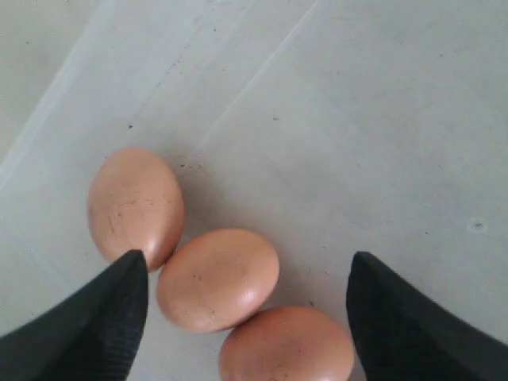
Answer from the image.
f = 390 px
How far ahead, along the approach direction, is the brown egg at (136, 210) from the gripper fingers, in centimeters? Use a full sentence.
In the gripper's forward direction, the gap from the tips to the brown egg at (136, 210) measures 5.0 centimeters.
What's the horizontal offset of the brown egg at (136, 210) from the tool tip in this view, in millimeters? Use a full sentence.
The horizontal offset in the image from the tool tip to the brown egg at (136, 210) is 46 millimeters left.
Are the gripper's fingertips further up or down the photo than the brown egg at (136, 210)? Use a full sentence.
The gripper's fingertips are further down in the photo.
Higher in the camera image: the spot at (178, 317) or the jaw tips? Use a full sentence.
In the camera image, the jaw tips appear higher than the spot at (178, 317).
